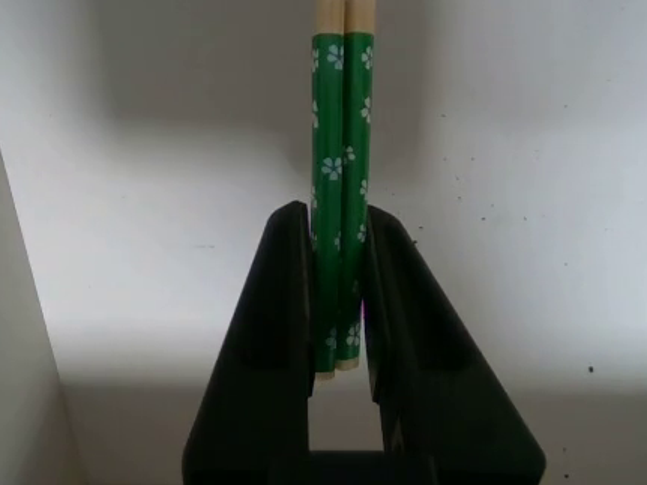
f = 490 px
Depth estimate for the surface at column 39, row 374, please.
173 millimetres
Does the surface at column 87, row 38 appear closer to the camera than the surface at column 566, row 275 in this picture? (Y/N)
Y
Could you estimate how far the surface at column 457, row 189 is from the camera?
161 millimetres
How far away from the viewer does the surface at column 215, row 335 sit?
181 millimetres
